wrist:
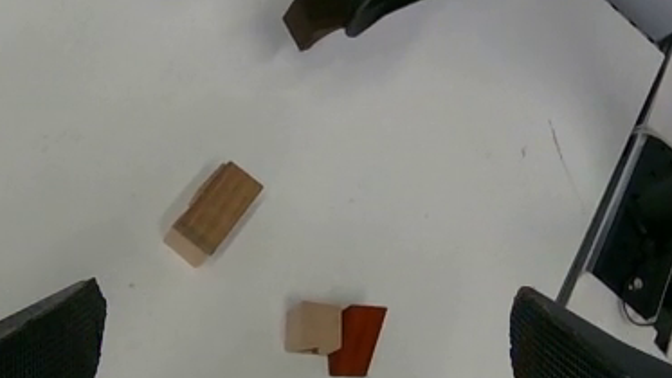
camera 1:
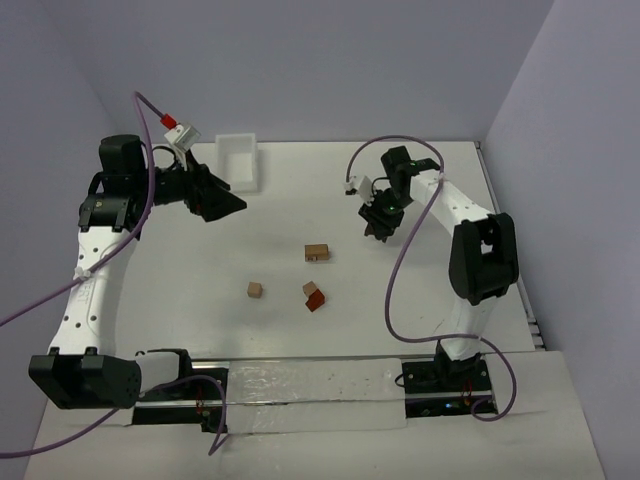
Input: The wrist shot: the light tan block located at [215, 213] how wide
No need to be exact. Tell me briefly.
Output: Around 4 cm across.
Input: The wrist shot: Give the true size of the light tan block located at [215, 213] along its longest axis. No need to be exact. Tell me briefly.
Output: around 7 cm
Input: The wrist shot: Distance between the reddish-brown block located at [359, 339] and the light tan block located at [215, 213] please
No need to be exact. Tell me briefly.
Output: About 13 cm, straight-line.
